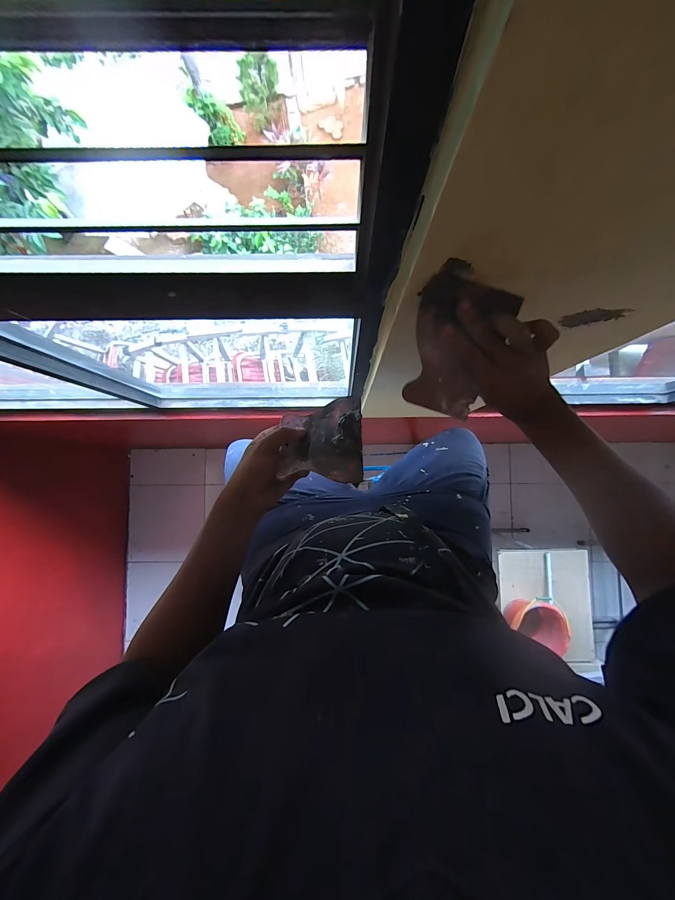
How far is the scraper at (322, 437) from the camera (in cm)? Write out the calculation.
Opposite edges: (347, 397), (347, 483)
True span ≈ 10.5 cm
Apparent span = 483 - 397 = 86 px
Focal length ≈ 320 px
Distance = focal length * true span / apparent span = 320 * 10.5 / 86 = 39.1 cm
